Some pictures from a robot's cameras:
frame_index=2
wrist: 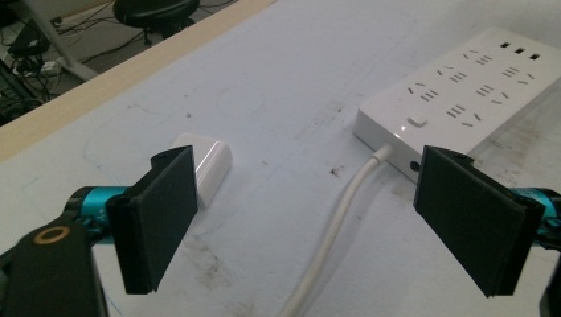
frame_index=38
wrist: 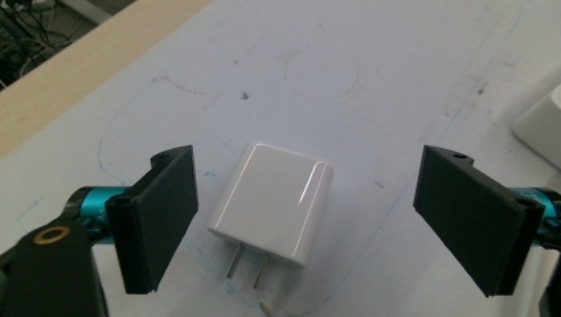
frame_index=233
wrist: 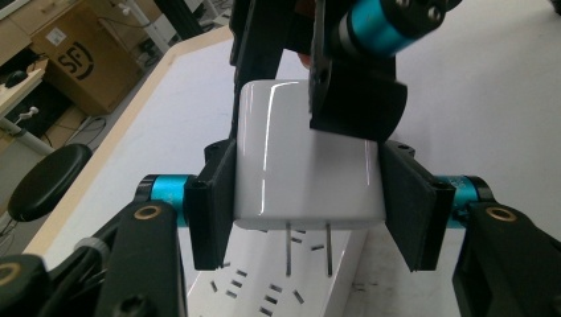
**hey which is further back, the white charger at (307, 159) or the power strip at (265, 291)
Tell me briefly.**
The power strip is deeper.

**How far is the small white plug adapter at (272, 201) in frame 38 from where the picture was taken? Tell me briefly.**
I'd estimate 12.9 centimetres.

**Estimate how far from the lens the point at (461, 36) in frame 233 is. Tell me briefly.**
About 27.1 centimetres from the camera.

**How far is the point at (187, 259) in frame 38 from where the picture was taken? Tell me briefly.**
Around 14.6 centimetres.

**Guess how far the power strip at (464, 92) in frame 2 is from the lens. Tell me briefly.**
The depth is 24.6 centimetres.

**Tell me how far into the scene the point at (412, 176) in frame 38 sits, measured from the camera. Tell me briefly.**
Estimated at 15.7 centimetres.

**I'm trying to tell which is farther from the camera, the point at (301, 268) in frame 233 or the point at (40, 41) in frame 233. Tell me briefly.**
The point at (40, 41) in frame 233 lies farther out.

